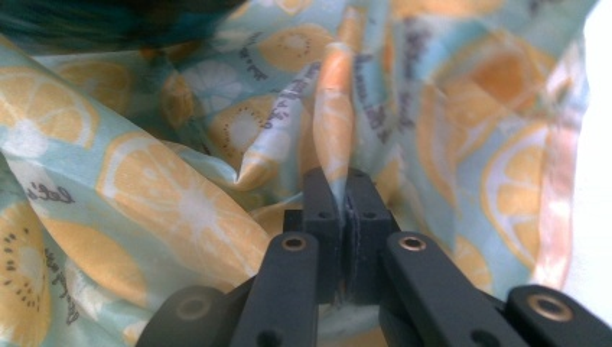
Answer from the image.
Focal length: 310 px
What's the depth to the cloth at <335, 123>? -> about 0.099 metres
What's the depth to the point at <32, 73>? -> about 0.092 metres
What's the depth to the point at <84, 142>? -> about 0.087 metres
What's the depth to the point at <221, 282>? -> about 0.085 metres
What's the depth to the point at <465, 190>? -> about 0.114 metres
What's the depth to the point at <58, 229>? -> about 0.086 metres
